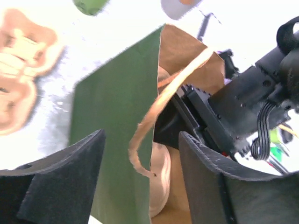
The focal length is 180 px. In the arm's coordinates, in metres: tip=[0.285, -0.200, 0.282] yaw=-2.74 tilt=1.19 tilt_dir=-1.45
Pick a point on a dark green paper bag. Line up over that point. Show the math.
Dark green paper bag: at (117, 117)
Where the gripper would land: (70, 145)
Error right in the picture ≈ 0.005 m
Error up in the picture ≈ 0.025 m
Picture right, in the arm's axes = (cos(yaw), sin(yaw)) = (cos(-2.74), sin(-2.74)) = (-0.920, -0.391)
Picture up, in the arm's axes = (-sin(yaw), cos(yaw)) = (0.391, -0.920)
Move = error right × picture right + error up × picture up = 0.005 × (-0.920, -0.391) + 0.025 × (0.391, -0.920) = (0.005, -0.025) m
New position = tip + move = (0.285, -0.200) + (0.005, -0.025) = (0.290, -0.225) m
Distance to move = √(0.005² + (-0.025)²) = 0.025 m
Lined up already (within 0.02 m)? 0.025 ≥ 0.02, so no
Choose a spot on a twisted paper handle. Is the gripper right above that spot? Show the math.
Twisted paper handle: at (159, 103)
Where the gripper would land: (70, 145)
Error right in the picture ≈ -0.002 m
Error up in the picture ≈ 0.020 m
Picture right, in the arm's axes = (cos(yaw), sin(yaw)) = (cos(-2.74), sin(-2.74)) = (-0.920, -0.391)
Picture up, in the arm's axes = (-sin(yaw), cos(yaw)) = (0.391, -0.920)
Move = error right × picture right + error up × picture up = -0.002 × (-0.920, -0.391) + 0.020 × (0.391, -0.920) = (0.010, -0.018) m
New position = tip + move = (0.285, -0.200) + (0.010, -0.018) = (0.295, -0.218) m
Distance to move = √(0.010² + (-0.018)²) = 0.021 m
Lined up (within 0.02 m)? 0.021 ≥ 0.02, so no
